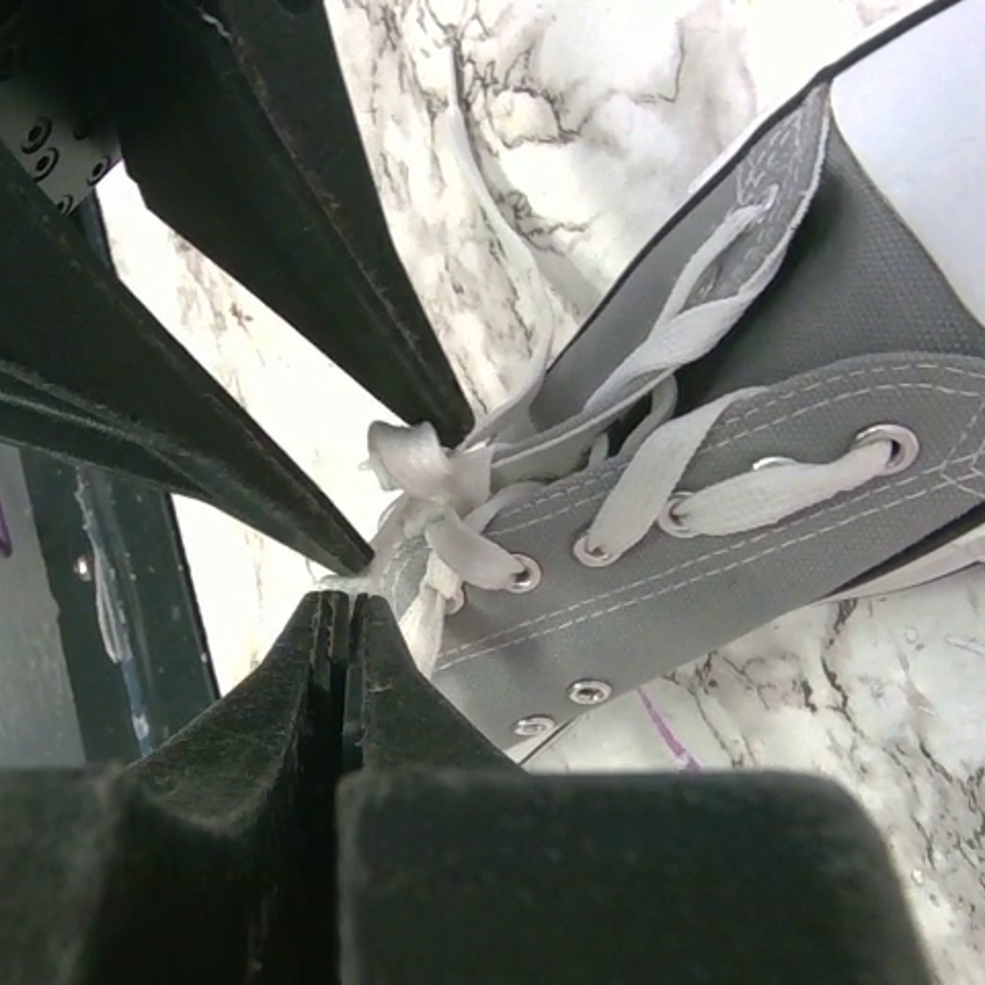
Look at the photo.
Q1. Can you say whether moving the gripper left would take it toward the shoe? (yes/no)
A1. No

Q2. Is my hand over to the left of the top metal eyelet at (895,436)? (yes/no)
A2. Yes

